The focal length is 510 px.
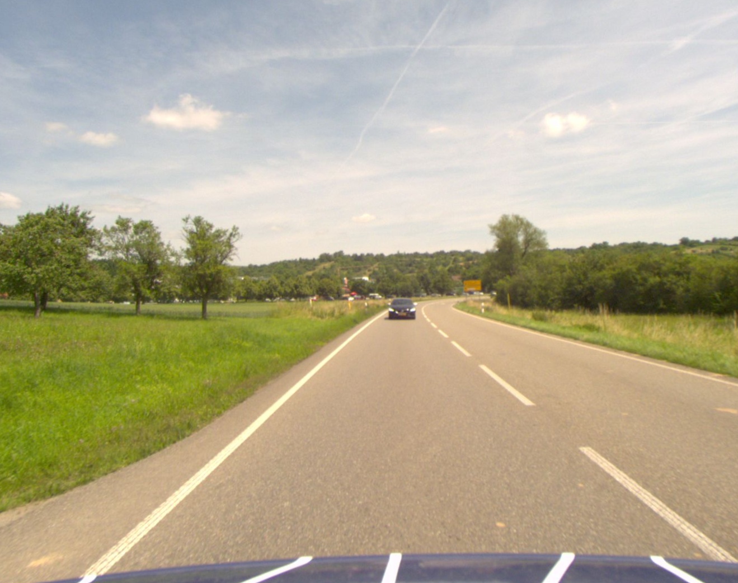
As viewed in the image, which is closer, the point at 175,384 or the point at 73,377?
the point at 73,377

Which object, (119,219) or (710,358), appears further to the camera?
(119,219)

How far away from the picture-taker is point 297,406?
26.0 feet

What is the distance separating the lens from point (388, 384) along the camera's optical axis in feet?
31.5

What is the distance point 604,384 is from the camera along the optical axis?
8961mm

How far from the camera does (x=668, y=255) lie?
4555 cm

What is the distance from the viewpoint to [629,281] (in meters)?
45.9

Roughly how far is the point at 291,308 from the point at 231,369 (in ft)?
85.7

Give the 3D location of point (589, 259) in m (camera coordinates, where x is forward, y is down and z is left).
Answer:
(55.53, -3.56, -24.77)

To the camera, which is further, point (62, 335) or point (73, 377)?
point (62, 335)

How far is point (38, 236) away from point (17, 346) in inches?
602

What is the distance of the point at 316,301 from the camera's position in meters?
41.3

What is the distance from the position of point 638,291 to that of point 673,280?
4357 millimetres

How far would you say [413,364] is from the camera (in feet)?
40.3

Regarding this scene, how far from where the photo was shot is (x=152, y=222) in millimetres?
34526

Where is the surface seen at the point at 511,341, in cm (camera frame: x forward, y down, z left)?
(1791, 181, -514)

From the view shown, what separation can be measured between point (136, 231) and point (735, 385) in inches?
1364

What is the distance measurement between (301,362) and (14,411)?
22.3ft

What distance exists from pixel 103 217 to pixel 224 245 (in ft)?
38.7

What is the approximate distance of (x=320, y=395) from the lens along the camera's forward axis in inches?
343

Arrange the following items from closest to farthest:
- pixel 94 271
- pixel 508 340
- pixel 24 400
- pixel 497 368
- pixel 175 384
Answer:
pixel 24 400 → pixel 175 384 → pixel 497 368 → pixel 508 340 → pixel 94 271

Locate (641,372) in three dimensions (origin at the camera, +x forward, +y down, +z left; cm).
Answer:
(1029, 170, -572)

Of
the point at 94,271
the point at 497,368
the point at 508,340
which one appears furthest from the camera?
the point at 94,271
